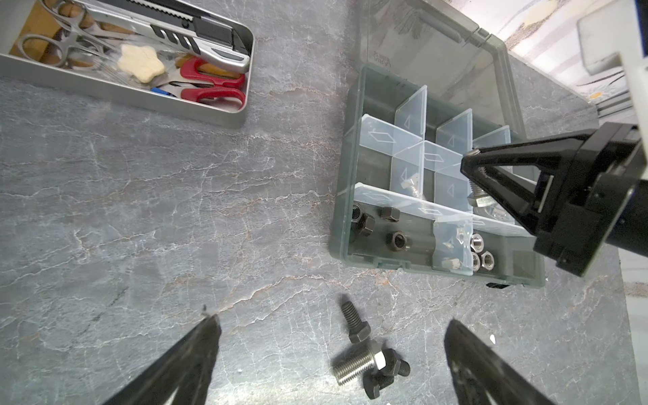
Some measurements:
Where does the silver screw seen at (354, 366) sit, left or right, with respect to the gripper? Right.
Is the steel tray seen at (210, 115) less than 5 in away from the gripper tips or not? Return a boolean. False
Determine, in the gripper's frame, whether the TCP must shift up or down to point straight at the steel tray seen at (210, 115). Up.
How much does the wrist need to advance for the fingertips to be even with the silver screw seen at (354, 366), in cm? About 6.4 cm.
